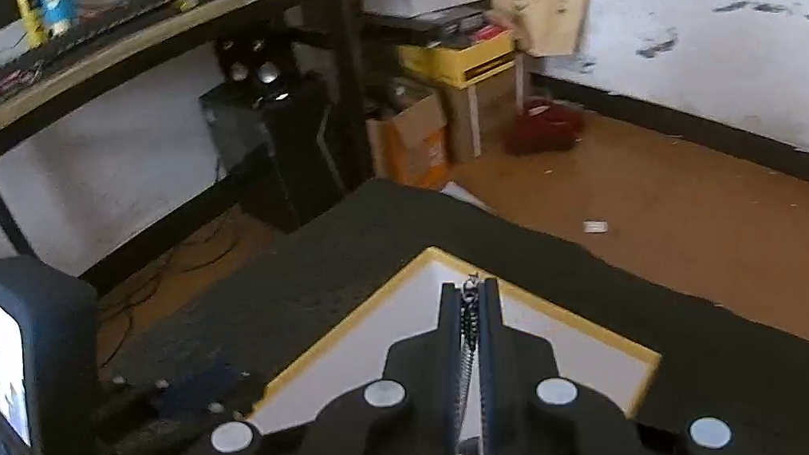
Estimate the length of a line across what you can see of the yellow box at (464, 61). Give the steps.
Actual size ≈ 33.3 cm
Endpoints: (406, 69), (512, 55)
Size in pixels = √((512 - 406)² + (69 - 55)²) = 107 px
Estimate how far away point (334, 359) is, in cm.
41.7
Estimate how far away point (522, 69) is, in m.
1.60
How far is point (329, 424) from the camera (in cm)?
6.7
